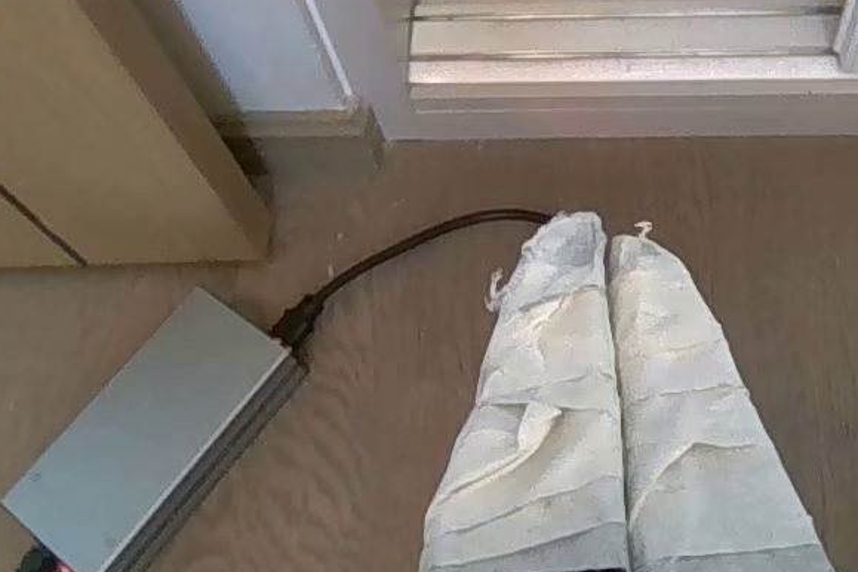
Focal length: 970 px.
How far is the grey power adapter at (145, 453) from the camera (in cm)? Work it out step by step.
Actual size: about 20.4 cm
Endpoints: (55, 555), (256, 329)
Size in the image = sqrt((256 - 55)^2 + (555 - 329)^2) = 302 px
Distance = focal length * actual size / size in the image = 970 * 20.4 / 302 = 65.5 cm
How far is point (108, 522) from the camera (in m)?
0.664
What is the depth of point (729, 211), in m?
0.803
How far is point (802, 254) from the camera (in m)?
0.782
